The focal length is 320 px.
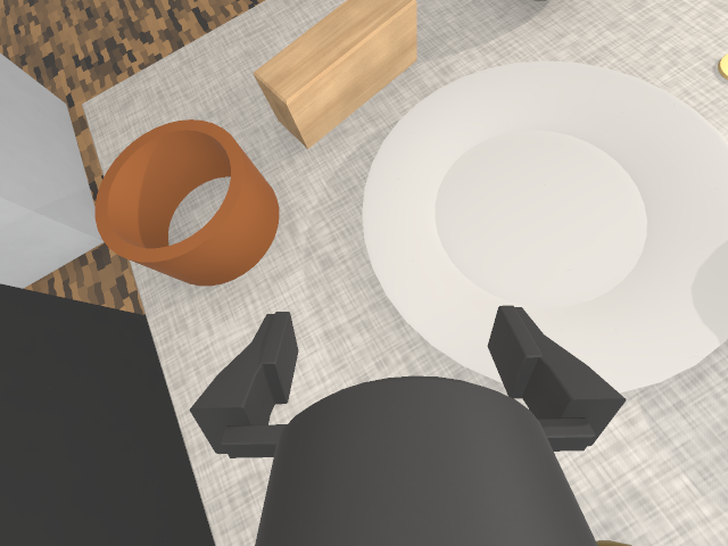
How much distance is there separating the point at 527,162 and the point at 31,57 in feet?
8.32

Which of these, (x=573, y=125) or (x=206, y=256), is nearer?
(x=206, y=256)

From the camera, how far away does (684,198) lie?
0.17 meters

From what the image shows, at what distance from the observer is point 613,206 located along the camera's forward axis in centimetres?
18.3

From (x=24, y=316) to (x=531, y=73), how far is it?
61.7 centimetres

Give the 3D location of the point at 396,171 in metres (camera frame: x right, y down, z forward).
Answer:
(0.020, -0.064, 0.202)

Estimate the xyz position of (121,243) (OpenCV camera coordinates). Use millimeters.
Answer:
(-132, -16, 174)

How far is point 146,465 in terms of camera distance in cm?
46.1

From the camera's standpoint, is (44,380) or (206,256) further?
(44,380)

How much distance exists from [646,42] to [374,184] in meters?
0.21

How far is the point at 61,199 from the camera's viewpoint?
1125mm

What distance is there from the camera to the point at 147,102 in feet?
0.90

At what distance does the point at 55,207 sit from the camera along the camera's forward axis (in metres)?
1.08

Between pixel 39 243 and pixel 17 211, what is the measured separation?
0.537 feet

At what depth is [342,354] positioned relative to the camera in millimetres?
186

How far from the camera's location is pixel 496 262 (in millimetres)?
184

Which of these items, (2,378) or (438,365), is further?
(2,378)
